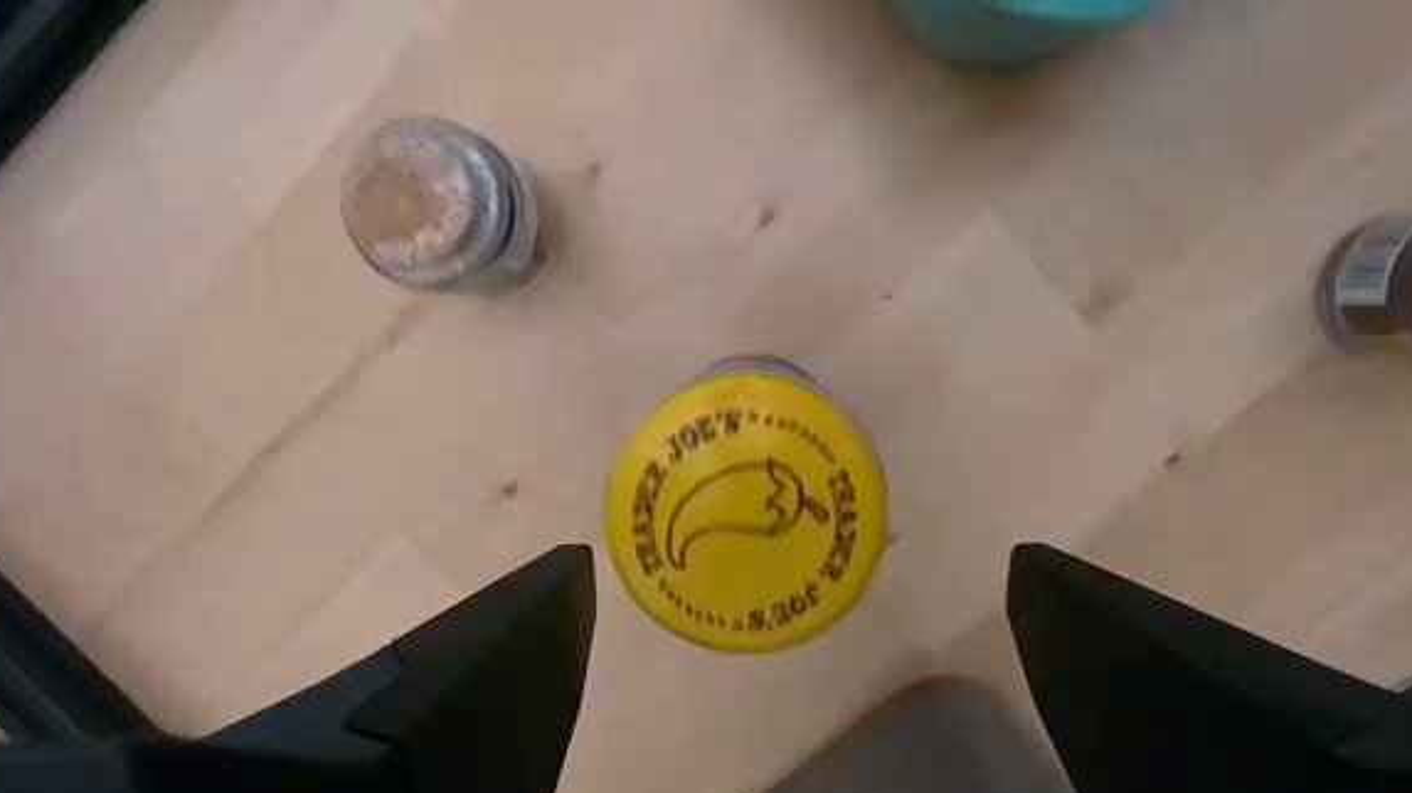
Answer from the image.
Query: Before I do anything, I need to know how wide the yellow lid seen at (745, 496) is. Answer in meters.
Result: My estimate is 0.046 m.
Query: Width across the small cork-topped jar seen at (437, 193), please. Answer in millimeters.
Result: 46 mm
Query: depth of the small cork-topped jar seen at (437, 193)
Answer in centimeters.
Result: The small cork-topped jar seen at (437, 193) sits about 17.7 cm away.
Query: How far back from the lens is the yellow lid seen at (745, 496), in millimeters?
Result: Roughly 132 mm.
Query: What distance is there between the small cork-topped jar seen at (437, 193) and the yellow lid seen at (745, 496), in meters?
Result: They're about 0.104 m apart.
